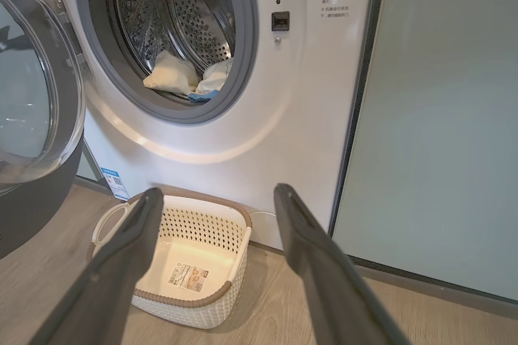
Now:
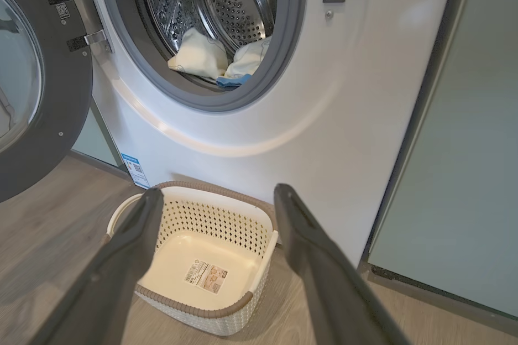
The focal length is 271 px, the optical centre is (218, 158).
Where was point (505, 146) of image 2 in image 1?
[422, 140]
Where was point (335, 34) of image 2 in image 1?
[284, 56]
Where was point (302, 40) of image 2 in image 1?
[258, 61]
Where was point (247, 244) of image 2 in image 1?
[225, 244]
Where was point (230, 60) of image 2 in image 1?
[200, 78]
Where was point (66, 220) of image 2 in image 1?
[47, 237]
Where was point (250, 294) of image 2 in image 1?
[229, 284]
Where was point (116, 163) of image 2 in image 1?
[96, 178]
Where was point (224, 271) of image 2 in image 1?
[205, 271]
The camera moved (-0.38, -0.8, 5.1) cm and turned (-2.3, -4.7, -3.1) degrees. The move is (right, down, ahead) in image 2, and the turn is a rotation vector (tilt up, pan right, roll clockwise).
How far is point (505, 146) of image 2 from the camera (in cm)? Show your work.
Match in image 1: (422, 140)
Lens distortion: too large to triangulate
Depth by eye ≈ 25.1 cm
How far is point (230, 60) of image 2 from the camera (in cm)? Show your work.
Match in image 1: (200, 78)
Lens distortion: small
Corrected for the turn = (200, 78) rotated by (2.3, 4.7, 3.1) degrees = (227, 66)
Disparity in y = 66 - 60 = 6 px, too small to triangulate
Depth by eye ≈ 53.4 cm
